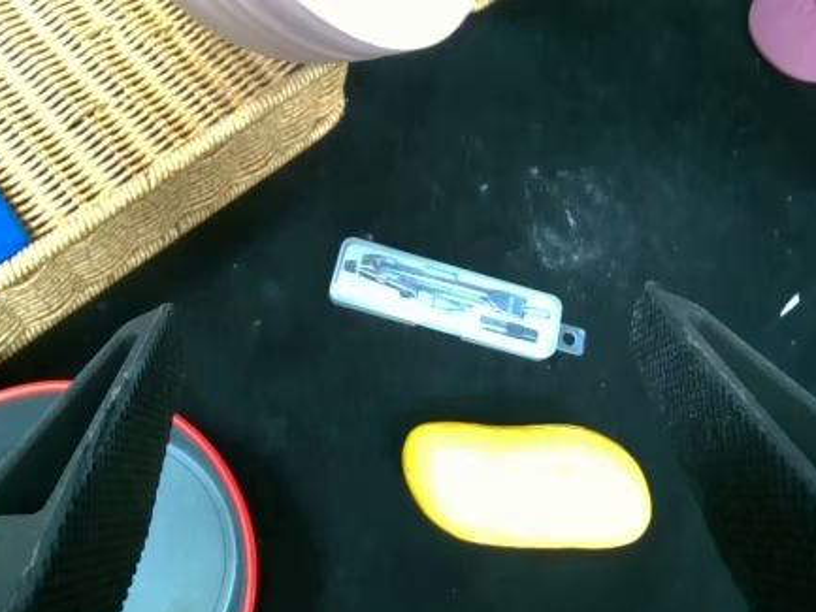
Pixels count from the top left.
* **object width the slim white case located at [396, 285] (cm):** 4
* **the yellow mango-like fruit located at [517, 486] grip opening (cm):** 5
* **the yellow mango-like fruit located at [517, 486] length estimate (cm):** 11
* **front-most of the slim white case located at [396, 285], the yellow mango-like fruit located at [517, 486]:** yellow mango-like fruit
